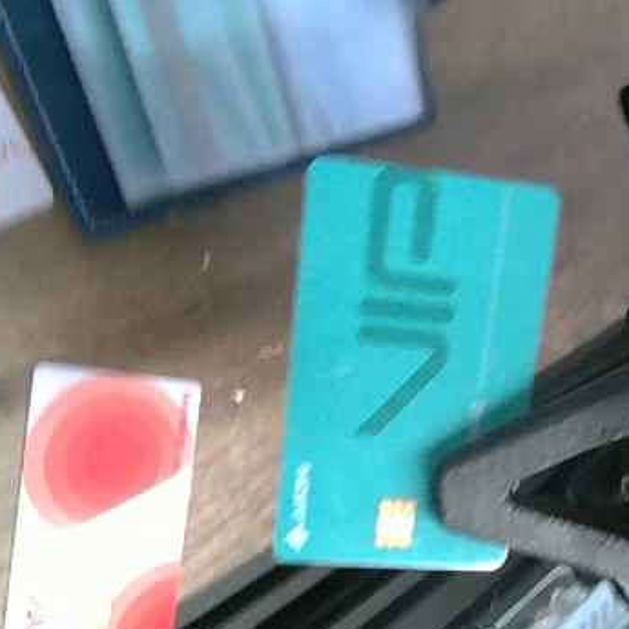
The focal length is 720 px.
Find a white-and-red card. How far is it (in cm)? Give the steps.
Pixel: (108, 447)
Endpoints: (18, 509), (185, 527)
Size in pixels = √((185 - 18)² + (527 - 509)²) = 168 px
Physical size ≈ 5.4 cm
Depth = focal length · physical size / size in pixels = 720 · 5.4 / 168 = 23.1 cm
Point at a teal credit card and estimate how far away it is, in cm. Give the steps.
Pixel: (425, 265)
Endpoints: (398, 568), (434, 172)
Size in pixels = √((434 - 398)² + (568 - 172)²) = 398 px
Physical size ≈ 8.6 cm
Depth = focal length · physical size / size in pixels = 720 · 8.6 / 398 = 15.6 cm
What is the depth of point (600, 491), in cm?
18.2
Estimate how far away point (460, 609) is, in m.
0.33
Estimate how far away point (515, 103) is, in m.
0.33
